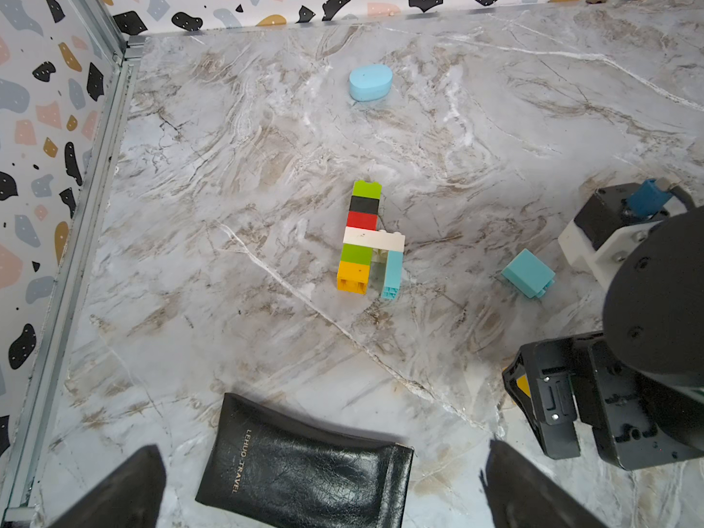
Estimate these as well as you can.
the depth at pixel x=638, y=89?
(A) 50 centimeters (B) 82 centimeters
(A)
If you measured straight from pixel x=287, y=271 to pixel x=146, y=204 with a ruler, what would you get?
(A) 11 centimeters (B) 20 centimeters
(B)
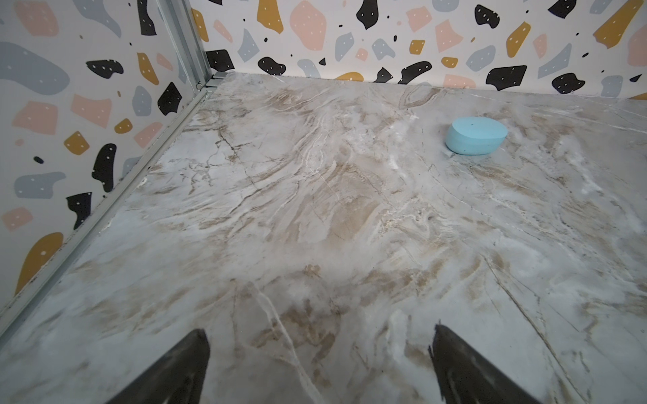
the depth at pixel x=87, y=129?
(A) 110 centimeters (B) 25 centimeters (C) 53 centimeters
(B)
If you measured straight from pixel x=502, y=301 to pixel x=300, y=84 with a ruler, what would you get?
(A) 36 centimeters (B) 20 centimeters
(A)
